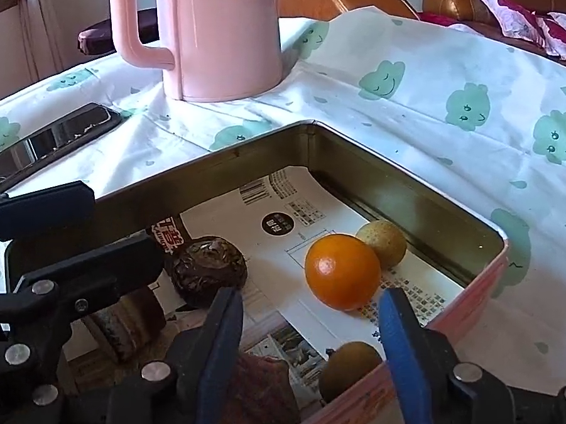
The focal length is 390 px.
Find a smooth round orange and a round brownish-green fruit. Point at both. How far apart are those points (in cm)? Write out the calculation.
Smooth round orange: pixel (343, 266), depth ≈ 16.8 cm
Round brownish-green fruit: pixel (353, 359), depth ≈ 14.7 cm
Difference in the image plane ≈ 3.6 cm
Depth difference = 16.8 - 14.7 = 2.1 cm
Straight-line distance = √(difference in the image plane² + depth difference²) = √(3.6² + 2.1²) = 4.2 cm
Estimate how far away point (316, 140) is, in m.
0.247
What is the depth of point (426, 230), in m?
0.203
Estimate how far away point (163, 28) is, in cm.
34.9
